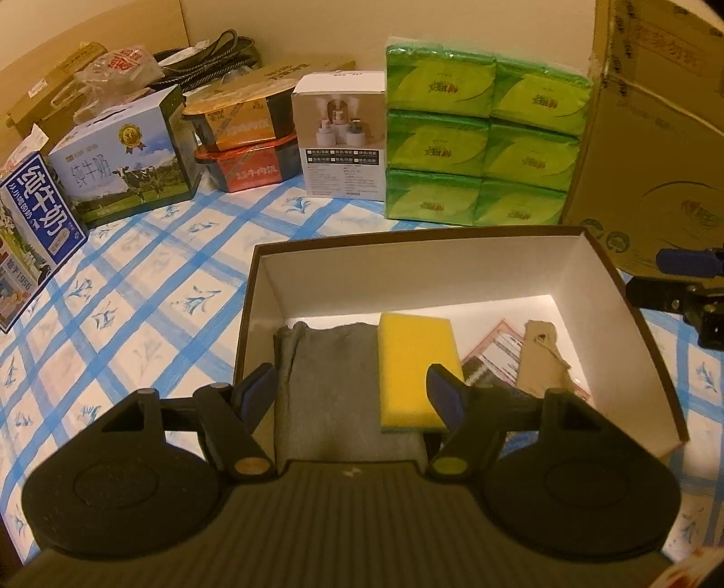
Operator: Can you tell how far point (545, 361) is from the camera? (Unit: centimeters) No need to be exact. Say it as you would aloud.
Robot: thirty centimetres
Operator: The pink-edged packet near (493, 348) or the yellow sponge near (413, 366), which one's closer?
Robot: the yellow sponge
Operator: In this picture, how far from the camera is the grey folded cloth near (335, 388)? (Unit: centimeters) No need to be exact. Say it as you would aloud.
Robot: thirty-one centimetres
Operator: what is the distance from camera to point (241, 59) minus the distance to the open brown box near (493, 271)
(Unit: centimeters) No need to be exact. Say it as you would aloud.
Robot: sixty-three centimetres
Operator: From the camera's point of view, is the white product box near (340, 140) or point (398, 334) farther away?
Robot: the white product box near (340, 140)
